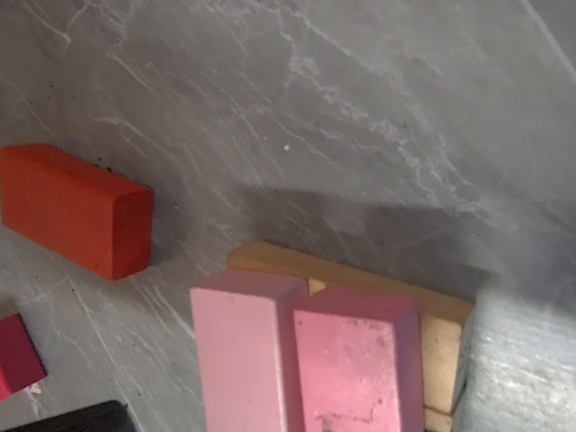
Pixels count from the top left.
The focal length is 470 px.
camera to the tan slabs @ (443, 338) distance pls
[centimeters] A rough figure will do.

~11 centimetres

camera to the floor @ (564, 386) distance pls
[centimeters] A rough figure will do.

~11 centimetres

camera to the spot at pixel (190, 256) distance pls
[centimeters] A rough figure will do.

~18 centimetres

camera to the spot at pixel (357, 317) distance pls
[centimeters] A rough figure will do.

~11 centimetres

camera to the spot at pixel (6, 234) distance pls
[centimeters] A rough figure will do.

~25 centimetres

camera to the spot at pixel (290, 411) distance pls
[centimeters] A rough figure will do.

~13 centimetres

